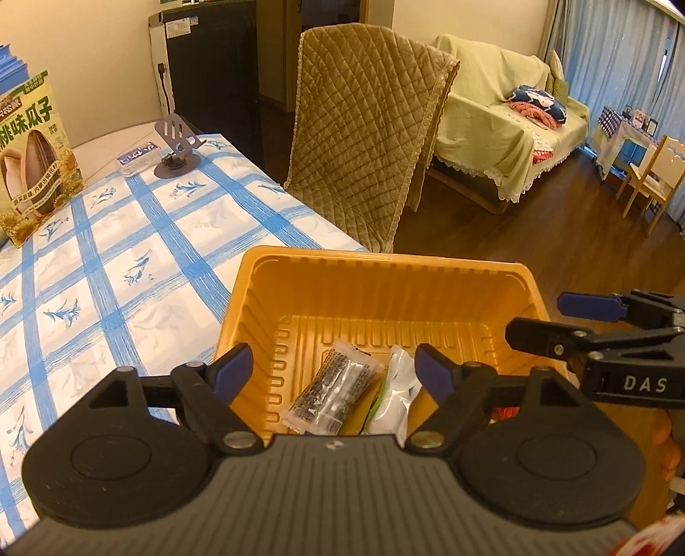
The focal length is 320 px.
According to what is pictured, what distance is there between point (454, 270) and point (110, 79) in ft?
4.056

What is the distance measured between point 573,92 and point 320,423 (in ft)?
14.844

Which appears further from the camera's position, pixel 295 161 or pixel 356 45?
pixel 295 161

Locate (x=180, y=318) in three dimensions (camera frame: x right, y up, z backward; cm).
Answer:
(-15.7, -4.9, -29.7)

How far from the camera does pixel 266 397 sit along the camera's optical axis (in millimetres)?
249

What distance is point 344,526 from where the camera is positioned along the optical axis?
0.124 feet

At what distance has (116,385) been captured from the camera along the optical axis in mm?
77

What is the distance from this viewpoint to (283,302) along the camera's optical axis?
29.7 centimetres

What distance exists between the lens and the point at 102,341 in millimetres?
268

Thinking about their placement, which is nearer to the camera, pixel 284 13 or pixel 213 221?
pixel 213 221

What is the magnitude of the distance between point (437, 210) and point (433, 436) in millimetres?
1769

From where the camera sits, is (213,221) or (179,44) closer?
(213,221)

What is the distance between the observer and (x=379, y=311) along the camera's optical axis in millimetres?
304

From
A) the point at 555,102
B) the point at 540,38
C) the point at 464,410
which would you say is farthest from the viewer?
the point at 540,38

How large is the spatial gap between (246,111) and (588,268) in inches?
78.76

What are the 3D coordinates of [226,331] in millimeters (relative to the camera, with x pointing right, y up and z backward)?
(-78, -44, -220)

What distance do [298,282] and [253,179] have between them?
0.248 m

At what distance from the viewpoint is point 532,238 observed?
63.85 inches

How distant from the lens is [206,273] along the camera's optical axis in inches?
13.36

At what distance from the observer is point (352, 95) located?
71.4 centimetres

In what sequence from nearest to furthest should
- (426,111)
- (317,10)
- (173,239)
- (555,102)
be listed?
1. (173,239)
2. (426,111)
3. (555,102)
4. (317,10)

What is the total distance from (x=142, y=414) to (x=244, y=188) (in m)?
0.427

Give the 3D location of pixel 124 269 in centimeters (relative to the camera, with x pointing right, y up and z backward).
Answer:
(-25.9, 0.1, -33.5)
